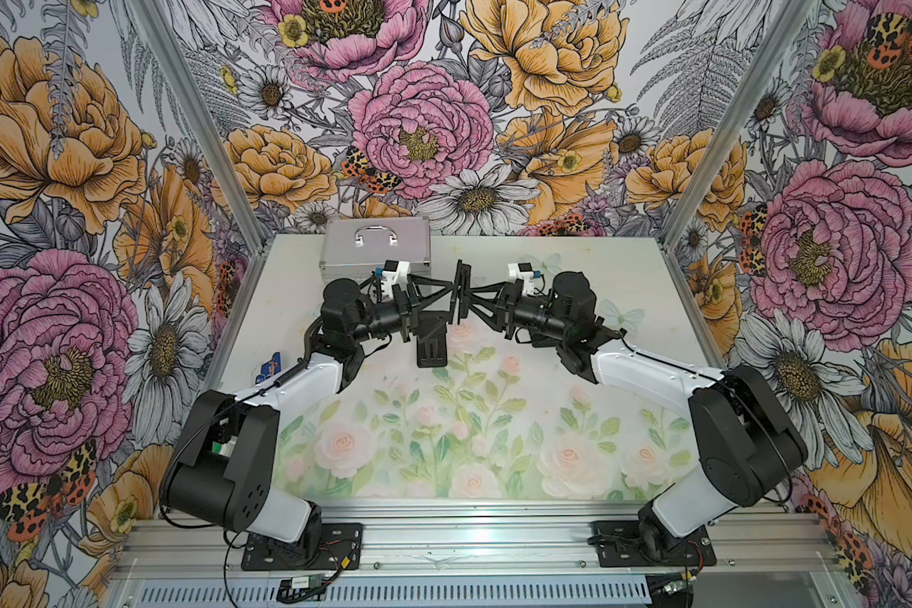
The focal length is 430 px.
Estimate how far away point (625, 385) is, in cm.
61.1
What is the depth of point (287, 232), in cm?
126.6
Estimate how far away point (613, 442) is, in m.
0.875
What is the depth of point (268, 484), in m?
0.482
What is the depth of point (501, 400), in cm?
93.4
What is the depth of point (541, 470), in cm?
84.2
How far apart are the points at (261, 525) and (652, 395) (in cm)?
52.5
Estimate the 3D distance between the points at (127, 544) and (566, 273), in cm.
89.7
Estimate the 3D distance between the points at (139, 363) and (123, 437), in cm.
12.8
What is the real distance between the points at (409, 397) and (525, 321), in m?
0.346
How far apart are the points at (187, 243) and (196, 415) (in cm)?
60.5
